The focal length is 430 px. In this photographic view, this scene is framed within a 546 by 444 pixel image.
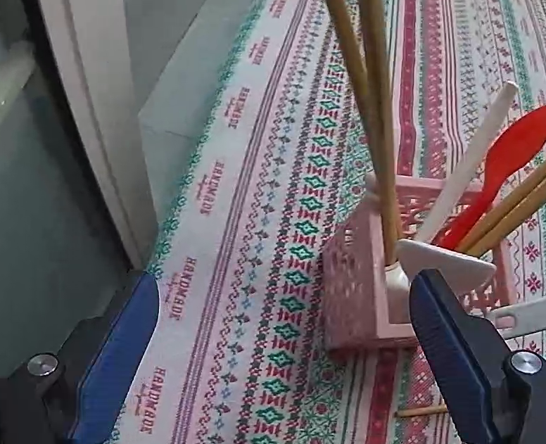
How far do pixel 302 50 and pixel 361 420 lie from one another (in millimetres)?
308

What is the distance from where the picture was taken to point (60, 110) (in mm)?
217

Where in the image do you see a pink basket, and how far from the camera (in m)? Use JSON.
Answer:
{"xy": [357, 288], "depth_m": 0.206}

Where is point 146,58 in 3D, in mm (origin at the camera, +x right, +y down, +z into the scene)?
(-208, -259, 644)

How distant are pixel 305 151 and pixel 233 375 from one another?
169 millimetres

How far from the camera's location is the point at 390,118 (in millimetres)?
160

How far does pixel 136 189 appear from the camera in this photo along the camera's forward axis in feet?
1.297

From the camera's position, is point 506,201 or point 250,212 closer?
point 506,201

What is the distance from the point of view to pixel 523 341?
28.8 cm

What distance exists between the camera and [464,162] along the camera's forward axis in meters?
0.186

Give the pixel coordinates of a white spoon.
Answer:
(448,260)

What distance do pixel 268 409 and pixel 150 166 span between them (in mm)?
506

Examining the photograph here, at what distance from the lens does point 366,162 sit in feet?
1.067

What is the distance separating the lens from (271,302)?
272 mm

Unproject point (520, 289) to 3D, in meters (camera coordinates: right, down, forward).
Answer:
(0.197, 0.060, 0.305)

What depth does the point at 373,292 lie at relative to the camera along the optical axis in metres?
0.181

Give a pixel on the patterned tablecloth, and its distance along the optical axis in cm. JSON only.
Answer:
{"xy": [271, 428], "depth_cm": 23.9}

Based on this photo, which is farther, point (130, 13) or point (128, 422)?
point (130, 13)

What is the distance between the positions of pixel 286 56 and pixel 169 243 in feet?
0.652

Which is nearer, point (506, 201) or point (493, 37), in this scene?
point (506, 201)

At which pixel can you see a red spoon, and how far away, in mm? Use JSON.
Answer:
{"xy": [503, 161], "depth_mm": 178}
